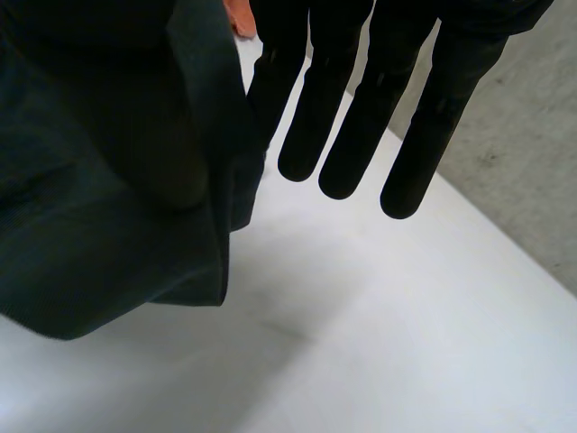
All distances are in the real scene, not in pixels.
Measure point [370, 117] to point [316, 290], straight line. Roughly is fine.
6 inches

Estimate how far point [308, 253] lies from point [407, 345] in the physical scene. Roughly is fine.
4 inches

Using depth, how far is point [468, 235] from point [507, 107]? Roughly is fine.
9 inches

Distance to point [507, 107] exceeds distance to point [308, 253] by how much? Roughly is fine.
10 inches

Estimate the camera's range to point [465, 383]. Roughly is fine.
11 inches

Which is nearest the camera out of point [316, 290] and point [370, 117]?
Point [370, 117]

